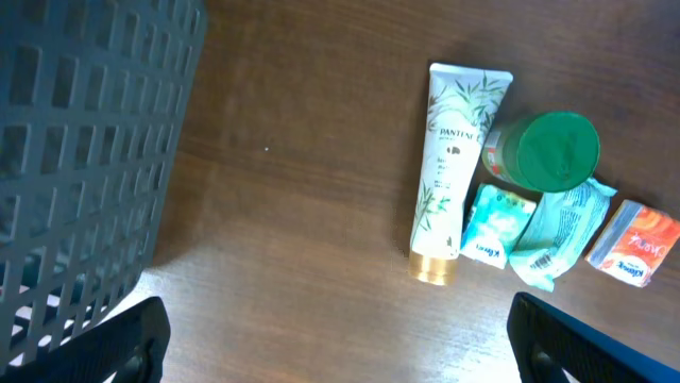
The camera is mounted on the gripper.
Query: please estimate depth for the spot at (x=326, y=118)
In centimetres, please.
Result: The depth of the spot at (x=326, y=118) is 36.1 cm.
Query: depth from camera for the spot at (x=374, y=329)
In centimetres, please.
Result: Seen from the camera, the spot at (x=374, y=329) lies at a depth of 39.4 cm.
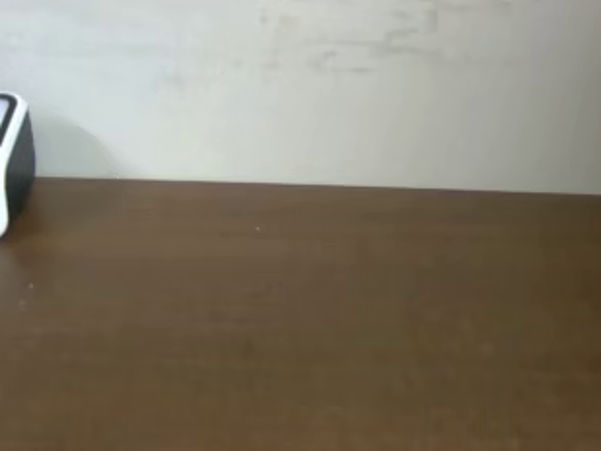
Query: please estimate depth for the spot at (x=516, y=284)
In centimetres, please.
Result: The depth of the spot at (x=516, y=284) is 48.3 cm.
Query: depth from camera for the spot at (x=199, y=226)
In centimetres, please.
Result: Seen from the camera, the spot at (x=199, y=226) lies at a depth of 54.4 cm.
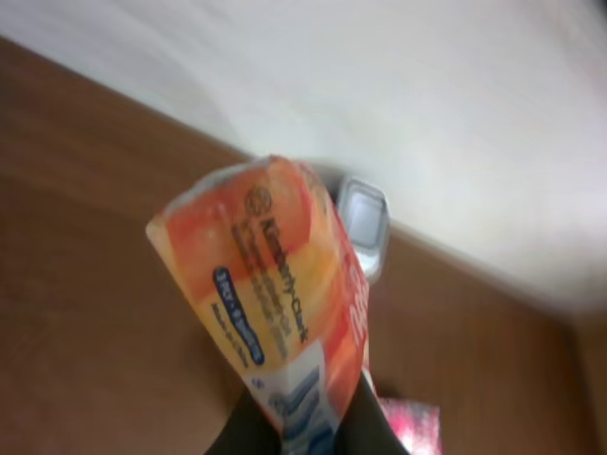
Query: please estimate depth for the spot at (x=183, y=399)
In centimetres, please.
Result: The depth of the spot at (x=183, y=399) is 42.4 cm.
Query: depth from camera for the spot at (x=48, y=189)
In centimetres, please.
Result: Seen from the camera, the spot at (x=48, y=189) lies at a depth of 42.1 cm.
